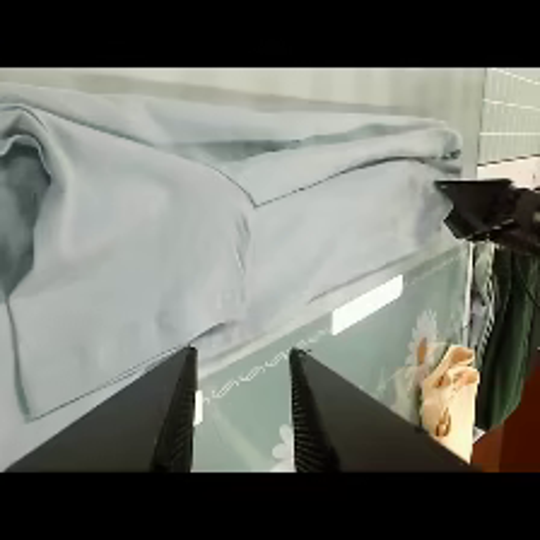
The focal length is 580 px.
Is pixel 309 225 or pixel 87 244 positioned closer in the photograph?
pixel 87 244

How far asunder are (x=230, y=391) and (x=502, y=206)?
411mm

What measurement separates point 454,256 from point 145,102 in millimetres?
623

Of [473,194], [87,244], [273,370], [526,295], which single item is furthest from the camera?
[526,295]

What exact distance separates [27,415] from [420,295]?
56.4 cm

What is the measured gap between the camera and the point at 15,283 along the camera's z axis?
11.39 inches

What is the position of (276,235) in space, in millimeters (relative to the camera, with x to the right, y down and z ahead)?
(20, -36, 465)

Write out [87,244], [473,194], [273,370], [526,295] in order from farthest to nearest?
1. [526,295]
2. [473,194]
3. [273,370]
4. [87,244]

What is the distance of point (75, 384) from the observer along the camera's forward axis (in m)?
0.329

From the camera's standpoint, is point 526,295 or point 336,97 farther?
point 526,295

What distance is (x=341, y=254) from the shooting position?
0.562 meters

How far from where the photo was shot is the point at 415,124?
25.97 inches

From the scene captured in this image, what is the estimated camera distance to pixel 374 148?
58.1cm

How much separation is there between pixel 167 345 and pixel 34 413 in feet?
0.328

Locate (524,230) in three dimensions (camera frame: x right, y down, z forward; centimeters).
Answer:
(30.5, -5.5, 64.7)

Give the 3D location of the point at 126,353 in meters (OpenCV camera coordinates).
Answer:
(-0.077, 0.045, 0.357)

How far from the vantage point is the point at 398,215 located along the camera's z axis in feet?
2.156

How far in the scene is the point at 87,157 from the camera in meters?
0.312

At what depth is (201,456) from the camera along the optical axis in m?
0.434

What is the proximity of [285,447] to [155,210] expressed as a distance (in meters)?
0.281

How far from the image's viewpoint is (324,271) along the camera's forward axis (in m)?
0.539

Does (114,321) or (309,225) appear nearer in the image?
(114,321)

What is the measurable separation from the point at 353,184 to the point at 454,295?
0.394m
